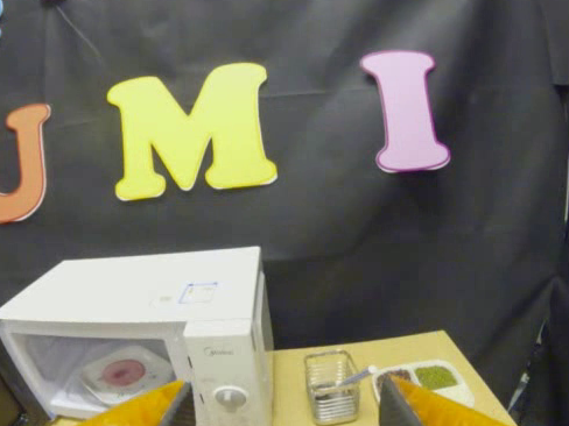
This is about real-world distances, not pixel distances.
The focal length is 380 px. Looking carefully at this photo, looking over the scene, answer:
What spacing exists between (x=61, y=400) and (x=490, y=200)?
1.023 m

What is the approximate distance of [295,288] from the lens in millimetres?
845

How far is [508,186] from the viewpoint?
795 mm

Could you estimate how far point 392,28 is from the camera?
744 mm

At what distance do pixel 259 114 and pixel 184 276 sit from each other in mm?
429

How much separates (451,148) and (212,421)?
781mm

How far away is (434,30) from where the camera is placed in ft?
2.382

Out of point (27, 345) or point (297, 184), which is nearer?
point (27, 345)

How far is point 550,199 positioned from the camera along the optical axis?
2.586 feet

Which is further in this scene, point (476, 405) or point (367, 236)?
point (367, 236)

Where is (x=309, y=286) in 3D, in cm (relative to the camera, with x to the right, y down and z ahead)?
(5.9, 19.4, 84.5)

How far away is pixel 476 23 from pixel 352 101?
41.6 cm

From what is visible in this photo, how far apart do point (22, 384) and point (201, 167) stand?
614 millimetres

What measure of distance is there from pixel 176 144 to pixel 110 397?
0.595 m

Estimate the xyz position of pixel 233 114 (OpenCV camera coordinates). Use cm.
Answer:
(-10.9, -24.7, 78.9)

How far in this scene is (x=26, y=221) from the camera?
75.6 cm

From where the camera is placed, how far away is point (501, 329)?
2.845 feet

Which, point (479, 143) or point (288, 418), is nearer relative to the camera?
point (288, 418)

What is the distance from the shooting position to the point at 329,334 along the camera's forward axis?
865mm

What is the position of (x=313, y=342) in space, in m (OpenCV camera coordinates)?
(0.073, 0.363, 0.867)

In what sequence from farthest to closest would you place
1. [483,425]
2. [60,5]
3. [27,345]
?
[60,5] > [27,345] > [483,425]

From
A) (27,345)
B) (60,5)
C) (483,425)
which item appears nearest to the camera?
(483,425)

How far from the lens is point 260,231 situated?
0.824 m
